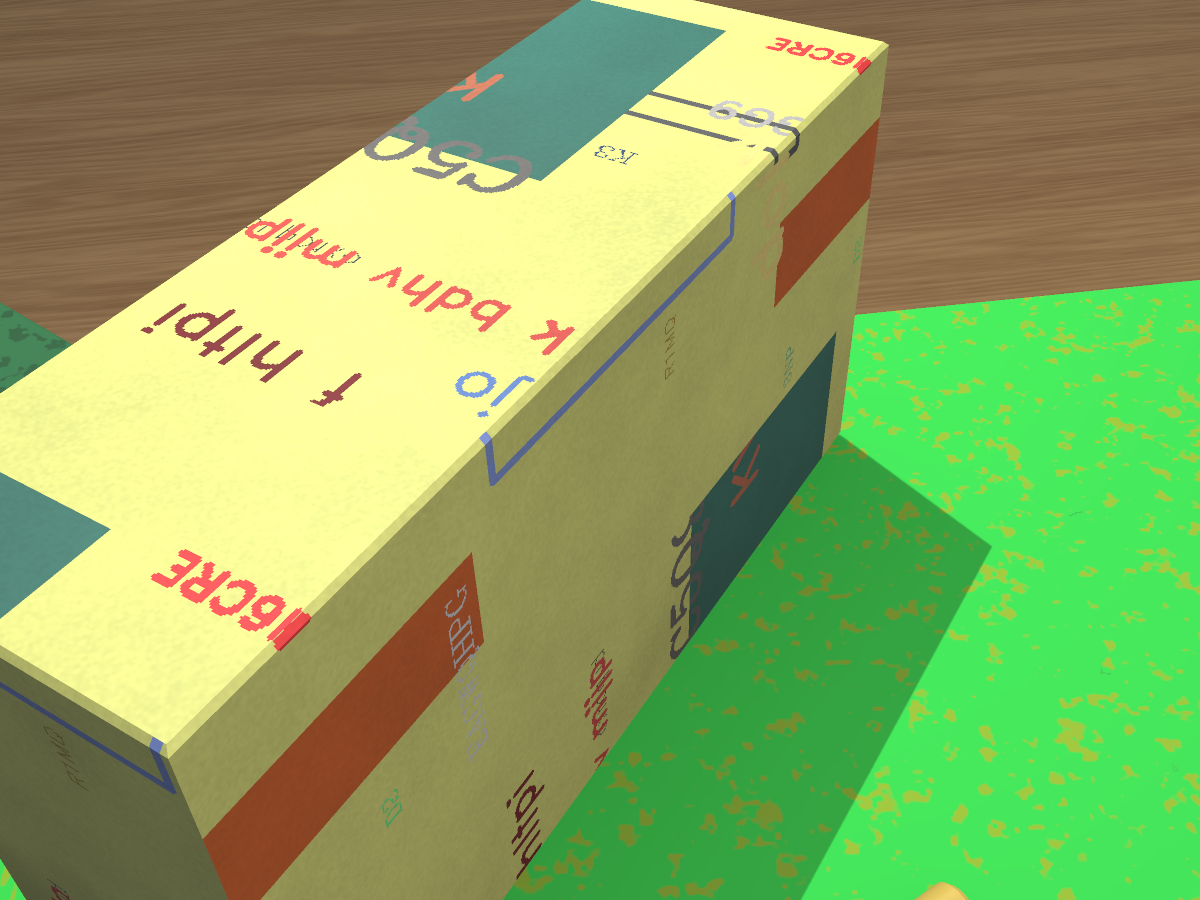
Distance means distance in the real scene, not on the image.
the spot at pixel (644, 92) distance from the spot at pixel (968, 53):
99.6 in
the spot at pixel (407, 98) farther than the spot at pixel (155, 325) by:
90.2 in
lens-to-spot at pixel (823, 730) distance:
9.3 in
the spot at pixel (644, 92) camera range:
8.7 in
